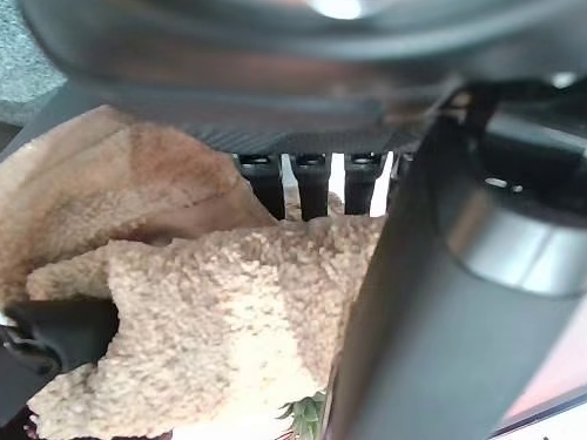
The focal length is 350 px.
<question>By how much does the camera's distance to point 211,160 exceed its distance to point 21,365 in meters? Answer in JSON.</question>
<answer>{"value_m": 0.039}</answer>
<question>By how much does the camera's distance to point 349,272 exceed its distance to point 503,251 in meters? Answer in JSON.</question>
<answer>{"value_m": 0.067}</answer>
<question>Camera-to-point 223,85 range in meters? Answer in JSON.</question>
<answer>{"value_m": 0.056}</answer>
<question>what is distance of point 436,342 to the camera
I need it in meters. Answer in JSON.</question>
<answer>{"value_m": 0.058}</answer>
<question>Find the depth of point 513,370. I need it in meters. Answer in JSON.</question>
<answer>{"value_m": 0.056}</answer>
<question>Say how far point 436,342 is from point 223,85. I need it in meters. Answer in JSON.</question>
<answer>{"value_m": 0.054}</answer>
